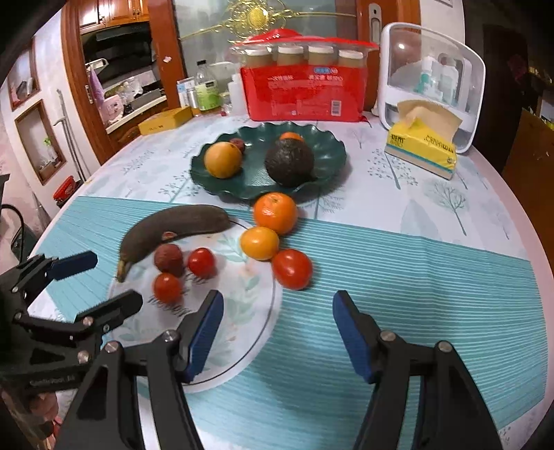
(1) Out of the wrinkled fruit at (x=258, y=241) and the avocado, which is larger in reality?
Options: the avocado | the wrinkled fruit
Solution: the avocado
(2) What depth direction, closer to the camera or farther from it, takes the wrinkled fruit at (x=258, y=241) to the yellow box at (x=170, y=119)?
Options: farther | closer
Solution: farther
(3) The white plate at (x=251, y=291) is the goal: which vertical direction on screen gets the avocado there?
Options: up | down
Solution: down
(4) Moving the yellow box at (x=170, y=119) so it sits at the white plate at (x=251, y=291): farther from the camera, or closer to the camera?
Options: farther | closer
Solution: closer
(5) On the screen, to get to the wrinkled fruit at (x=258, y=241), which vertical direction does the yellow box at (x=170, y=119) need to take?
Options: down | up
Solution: down
